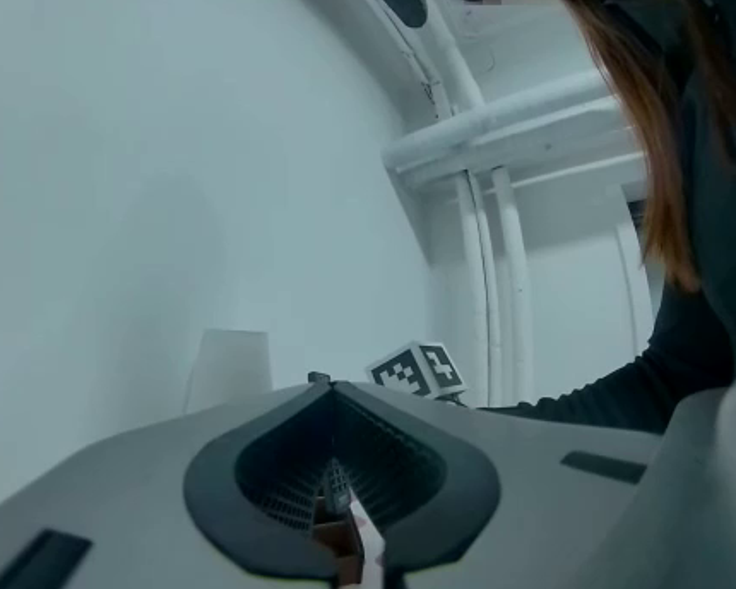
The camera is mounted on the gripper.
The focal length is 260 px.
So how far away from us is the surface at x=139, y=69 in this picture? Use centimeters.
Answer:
Around 30.2 centimeters.
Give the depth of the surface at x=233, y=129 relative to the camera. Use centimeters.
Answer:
Approximately 52.5 centimeters.
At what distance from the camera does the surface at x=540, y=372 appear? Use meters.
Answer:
Close to 1.147 meters.
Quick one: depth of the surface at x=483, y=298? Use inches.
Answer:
Its depth is about 46.0 inches.
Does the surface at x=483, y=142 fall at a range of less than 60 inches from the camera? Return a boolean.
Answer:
True
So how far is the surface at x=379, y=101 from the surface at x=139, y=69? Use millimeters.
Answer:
Best guess: 1273 millimeters.
